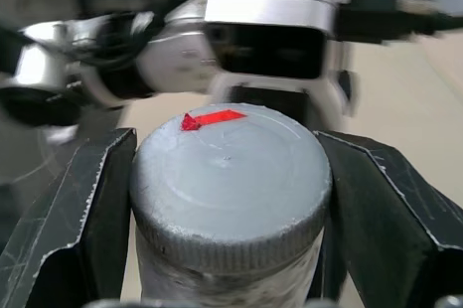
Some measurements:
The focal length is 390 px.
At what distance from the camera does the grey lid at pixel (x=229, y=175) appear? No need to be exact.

9 centimeters

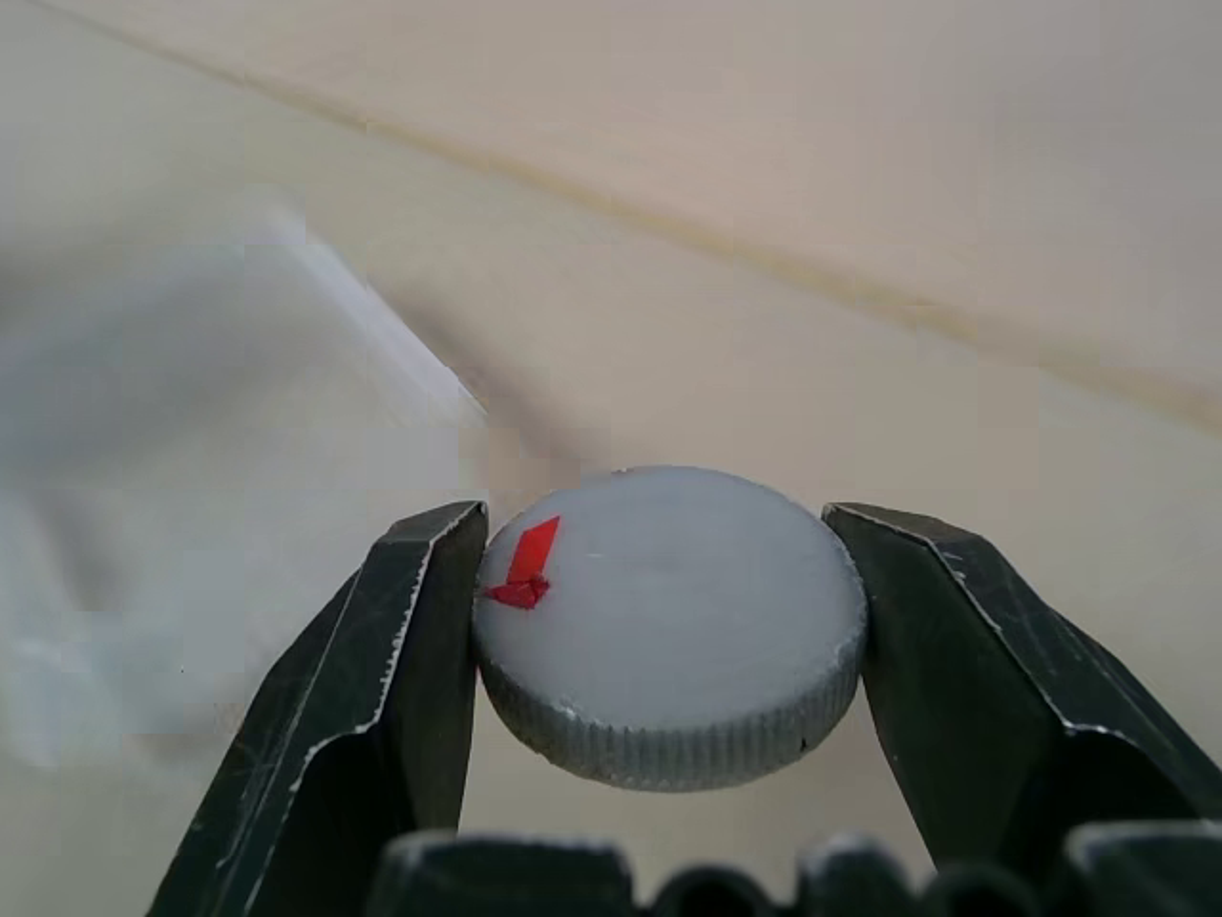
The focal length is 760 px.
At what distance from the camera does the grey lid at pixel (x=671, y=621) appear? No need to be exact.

8 centimeters

